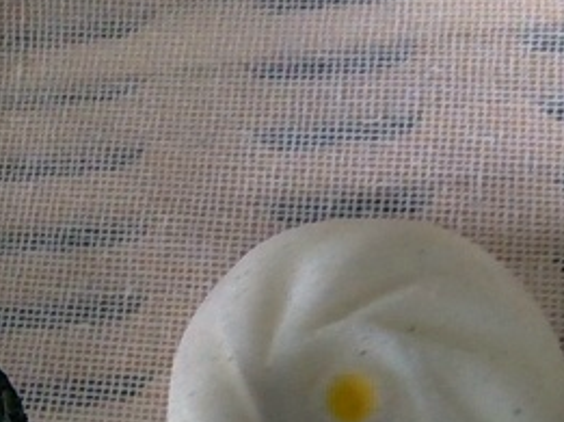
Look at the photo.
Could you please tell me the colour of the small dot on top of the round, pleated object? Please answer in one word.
Yellow

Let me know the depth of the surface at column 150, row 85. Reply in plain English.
The camera is separated from the surface at column 150, row 85 by 156mm.

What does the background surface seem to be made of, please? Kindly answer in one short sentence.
It seems to be made of a coarsely woven fabric.

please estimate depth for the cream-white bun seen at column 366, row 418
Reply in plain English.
The range from the camera to the cream-white bun seen at column 366, row 418 is 101mm.

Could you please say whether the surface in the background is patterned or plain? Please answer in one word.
Patterned

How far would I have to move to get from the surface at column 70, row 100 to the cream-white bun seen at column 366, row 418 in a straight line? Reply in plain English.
The direct distance between the surface at column 70, row 100 and the cream-white bun seen at column 366, row 418 works out to 85mm.

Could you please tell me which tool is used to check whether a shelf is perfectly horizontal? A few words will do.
A spirit level

